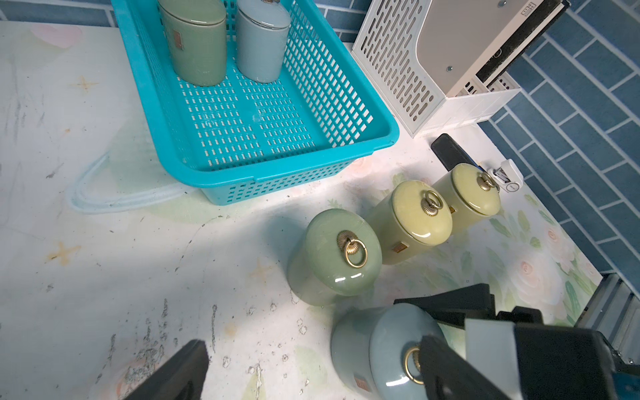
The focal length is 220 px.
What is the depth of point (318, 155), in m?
0.222
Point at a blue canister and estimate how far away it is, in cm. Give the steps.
Pixel: (263, 18)
Edge pixels: (236, 41), (286, 41)
Apparent size = 286 - 236 = 50 px
Actual size ≈ 7.8 cm
Depth = focal length * actual size / apparent size = 220 * 7.8 / 50 = 34.3 cm
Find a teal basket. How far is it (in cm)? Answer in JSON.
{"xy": [247, 139], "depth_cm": 33.5}
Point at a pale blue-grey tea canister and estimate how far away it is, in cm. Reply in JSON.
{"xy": [376, 336], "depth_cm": 18.1}
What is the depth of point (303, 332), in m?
0.249
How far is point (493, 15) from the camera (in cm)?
32.3
